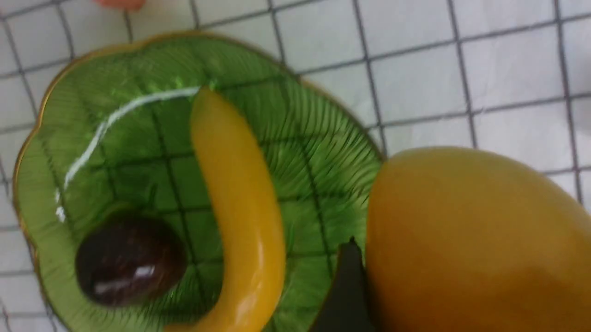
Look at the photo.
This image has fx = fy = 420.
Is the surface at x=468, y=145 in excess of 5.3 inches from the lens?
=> yes
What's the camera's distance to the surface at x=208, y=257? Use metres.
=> 0.286 metres
